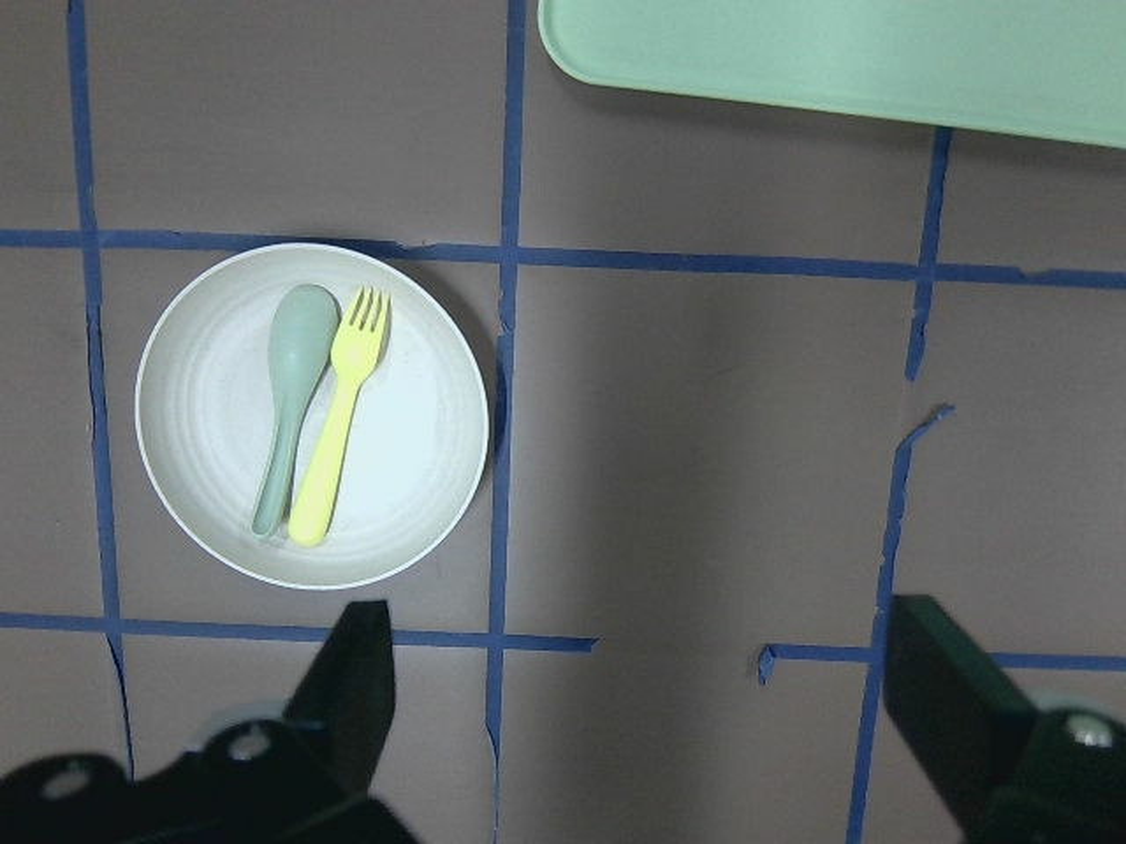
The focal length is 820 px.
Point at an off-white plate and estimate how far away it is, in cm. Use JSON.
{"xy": [204, 405], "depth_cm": 47.9}
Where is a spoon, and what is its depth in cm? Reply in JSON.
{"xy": [307, 317], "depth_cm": 46.1}
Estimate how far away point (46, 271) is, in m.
0.470
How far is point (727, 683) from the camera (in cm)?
52.0
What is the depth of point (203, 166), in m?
0.459
